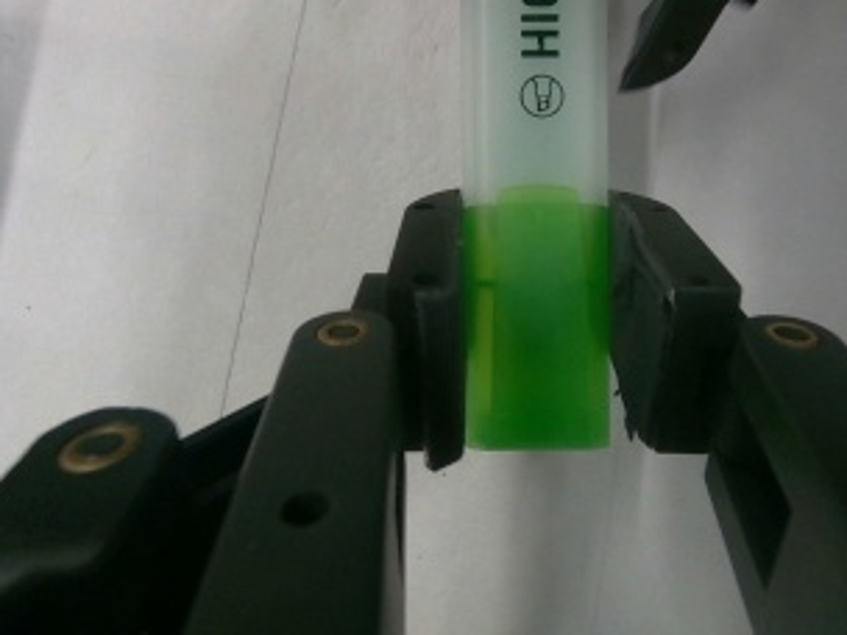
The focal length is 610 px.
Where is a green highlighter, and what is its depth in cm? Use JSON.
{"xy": [530, 6], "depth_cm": 9.1}
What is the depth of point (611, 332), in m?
0.10
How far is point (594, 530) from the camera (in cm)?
12.8
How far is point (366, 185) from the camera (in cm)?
14.6
